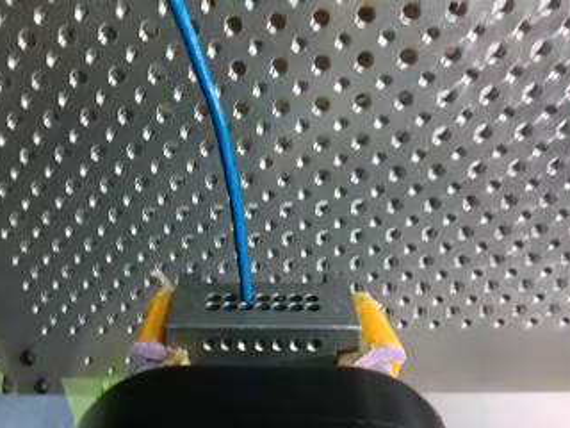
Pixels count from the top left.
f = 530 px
1. Is the connector located at (260,330) less than 9 cm from the camera?
No
2. Where along the depth axis is pixel (209,205), counting from the camera, in centimeters?
Roughly 30.4 cm
3. how about pixel (13,156), is it farther than 10 cm from the camera
Yes
4. Checking: how far is the connector located at (260,330) from pixel (276,136), in centimeters?
Roughly 18.2 cm
5. What's the distance to pixel (276,136) from the camera position, in centimeters?
Roughly 28.0 cm
